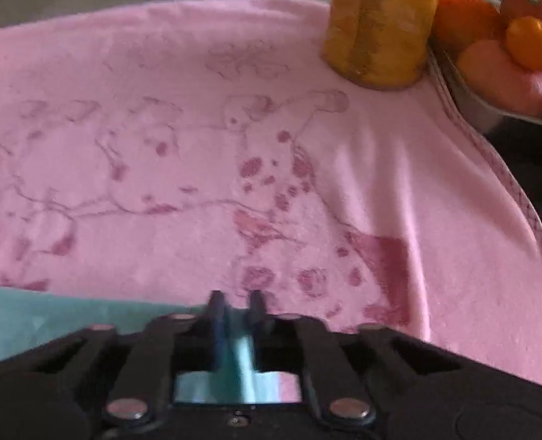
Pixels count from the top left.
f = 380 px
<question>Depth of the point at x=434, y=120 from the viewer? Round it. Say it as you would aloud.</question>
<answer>twenty-six centimetres</answer>
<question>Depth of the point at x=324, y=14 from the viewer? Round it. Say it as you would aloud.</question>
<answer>thirty-five centimetres</answer>
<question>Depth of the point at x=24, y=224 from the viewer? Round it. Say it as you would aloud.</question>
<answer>twenty centimetres</answer>
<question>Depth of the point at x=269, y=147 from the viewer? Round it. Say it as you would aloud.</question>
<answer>twenty-four centimetres</answer>
